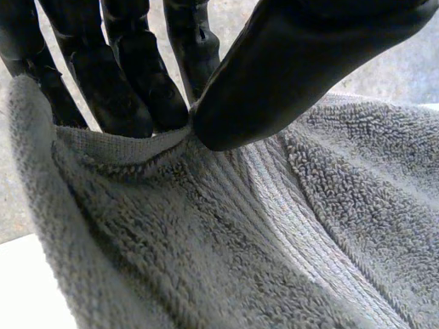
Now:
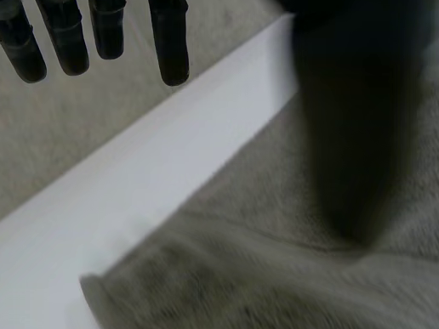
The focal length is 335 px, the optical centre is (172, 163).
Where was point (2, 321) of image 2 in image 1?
out of view
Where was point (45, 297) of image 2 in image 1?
out of view
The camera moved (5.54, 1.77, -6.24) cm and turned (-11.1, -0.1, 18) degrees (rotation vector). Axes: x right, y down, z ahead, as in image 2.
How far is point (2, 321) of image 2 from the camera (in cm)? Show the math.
In image 1: out of view, so can't triangulate
Depth ≈ 32.1 cm
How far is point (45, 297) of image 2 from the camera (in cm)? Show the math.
In image 1: out of view, so can't triangulate
Depth ≈ 31.5 cm
